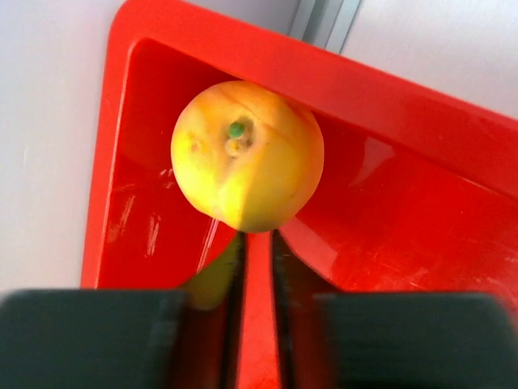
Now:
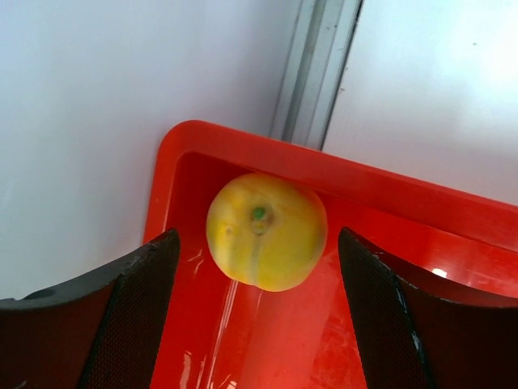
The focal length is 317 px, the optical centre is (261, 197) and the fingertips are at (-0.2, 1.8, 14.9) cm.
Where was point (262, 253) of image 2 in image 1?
[234, 180]
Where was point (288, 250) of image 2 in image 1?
[267, 181]
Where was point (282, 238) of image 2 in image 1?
[262, 166]
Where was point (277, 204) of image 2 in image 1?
[262, 122]
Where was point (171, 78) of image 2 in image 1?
out of view
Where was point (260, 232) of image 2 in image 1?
[235, 155]
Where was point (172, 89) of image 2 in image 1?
out of view
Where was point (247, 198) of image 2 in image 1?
[225, 108]
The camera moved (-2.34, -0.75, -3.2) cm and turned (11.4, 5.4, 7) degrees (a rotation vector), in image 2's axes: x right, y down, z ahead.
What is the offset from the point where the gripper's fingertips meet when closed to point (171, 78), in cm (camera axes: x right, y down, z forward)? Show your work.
In image 1: out of view, so can't triangulate
Depth ≈ 13.7 cm
Right of the camera = (x - centre x) × depth / focal length = (171 - 261) × 13.7 / 317 = -3.9 cm
Down from the camera = (y - centre y) × depth / focal length = (78 - 197) × 13.7 / 317 = -5.1 cm
From the fingertips = (right, down, depth) - fingertips = (-3.9, -5.1, 13.7) - (-0.2, 1.8, 14.9) = (-3.7, -6.9, -1.2) cm
Between the fingers? no
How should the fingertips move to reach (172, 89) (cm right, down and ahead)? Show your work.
In image 1: out of view, so can't triangulate
Depth ≈ 13.9 cm
Right of the camera = (x - centre x) × depth / focal length = (172 - 261) × 13.9 / 317 = -3.9 cm
Down from the camera = (y - centre y) × depth / focal length = (89 - 197) × 13.9 / 317 = -4.7 cm
From the fingertips = (right, down, depth) - fingertips = (-3.9, -4.7, 13.9) - (-0.2, 1.8, 14.9) = (-3.7, -6.5, -1.0) cm
Between the fingers? no
